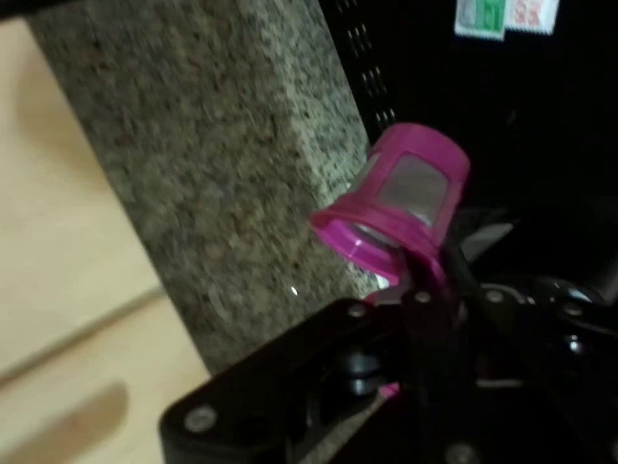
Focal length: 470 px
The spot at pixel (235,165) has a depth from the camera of 493 mm.
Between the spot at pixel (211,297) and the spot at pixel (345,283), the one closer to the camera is the spot at pixel (211,297).
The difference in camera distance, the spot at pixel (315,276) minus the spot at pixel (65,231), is 390 mm.
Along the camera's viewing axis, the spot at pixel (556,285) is 409 mm out.
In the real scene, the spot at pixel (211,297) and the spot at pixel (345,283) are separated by 168 mm, point to point.
